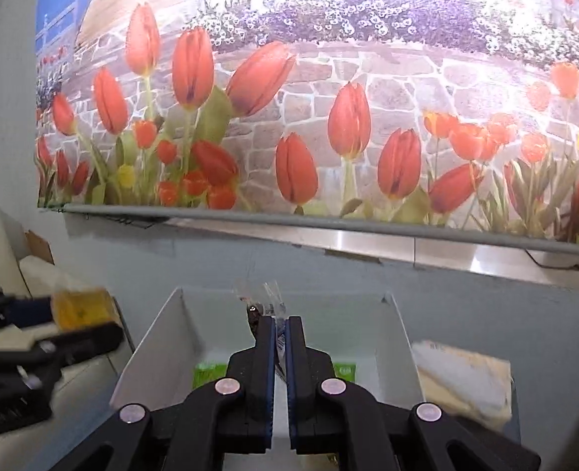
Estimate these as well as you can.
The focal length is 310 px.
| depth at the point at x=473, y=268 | 40.7 centimeters |
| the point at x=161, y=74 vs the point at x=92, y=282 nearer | the point at x=161, y=74 |
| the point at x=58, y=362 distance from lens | 9.9 centimeters |
